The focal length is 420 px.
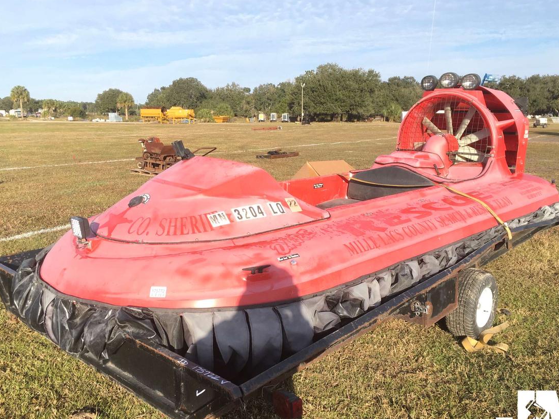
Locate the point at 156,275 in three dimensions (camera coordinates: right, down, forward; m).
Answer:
(-0.71, 0.38, 2.43)

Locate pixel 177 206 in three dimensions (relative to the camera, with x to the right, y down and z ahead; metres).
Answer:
(-0.69, -0.02, 2.88)

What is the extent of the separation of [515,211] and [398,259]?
87.8 inches

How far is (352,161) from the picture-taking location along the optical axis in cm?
1392

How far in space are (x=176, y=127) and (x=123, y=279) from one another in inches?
1536

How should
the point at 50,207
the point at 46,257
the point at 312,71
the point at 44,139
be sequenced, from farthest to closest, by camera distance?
1. the point at 312,71
2. the point at 44,139
3. the point at 50,207
4. the point at 46,257

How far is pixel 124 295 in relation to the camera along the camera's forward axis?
2.40 metres

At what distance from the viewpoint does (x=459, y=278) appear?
328 cm

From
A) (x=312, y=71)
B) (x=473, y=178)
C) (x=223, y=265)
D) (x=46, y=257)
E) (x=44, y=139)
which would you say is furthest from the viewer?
(x=312, y=71)

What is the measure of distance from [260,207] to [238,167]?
37 cm

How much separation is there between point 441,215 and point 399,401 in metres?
1.78

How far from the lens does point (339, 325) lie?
275 cm

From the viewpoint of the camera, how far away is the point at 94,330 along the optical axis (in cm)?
227

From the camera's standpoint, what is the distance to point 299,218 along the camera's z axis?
3.20 meters

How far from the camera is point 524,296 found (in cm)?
397

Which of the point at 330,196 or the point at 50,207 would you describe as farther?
the point at 50,207

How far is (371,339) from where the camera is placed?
10.9 ft

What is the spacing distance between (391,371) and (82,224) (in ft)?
7.53

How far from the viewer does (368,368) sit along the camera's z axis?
2923mm

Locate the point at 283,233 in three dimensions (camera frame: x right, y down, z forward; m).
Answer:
(0.03, 0.17, 3.00)

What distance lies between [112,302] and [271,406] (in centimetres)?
115

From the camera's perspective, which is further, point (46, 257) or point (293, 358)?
point (46, 257)

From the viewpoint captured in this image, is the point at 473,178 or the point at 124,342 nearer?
the point at 124,342
